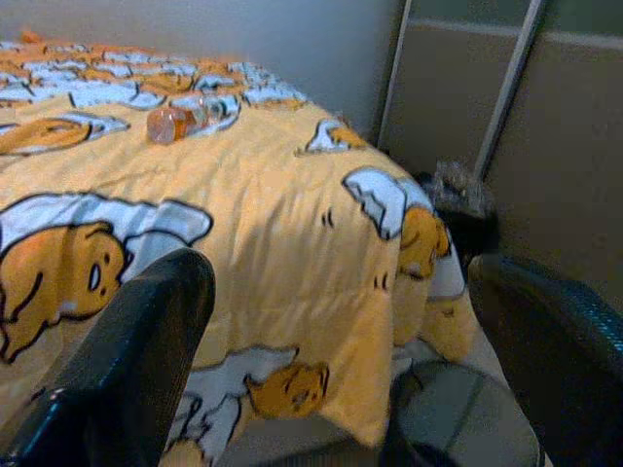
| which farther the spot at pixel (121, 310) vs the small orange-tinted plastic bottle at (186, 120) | small orange-tinted plastic bottle at (186, 120) |
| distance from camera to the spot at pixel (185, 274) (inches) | 3.3 |
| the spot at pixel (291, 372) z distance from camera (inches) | 22.3 |
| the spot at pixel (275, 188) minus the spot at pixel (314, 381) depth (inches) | -3.1 |
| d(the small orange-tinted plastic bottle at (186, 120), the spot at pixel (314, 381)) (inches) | 17.4 |
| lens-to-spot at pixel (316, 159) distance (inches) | 23.1 |
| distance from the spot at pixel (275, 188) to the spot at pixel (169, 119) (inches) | 8.2 |
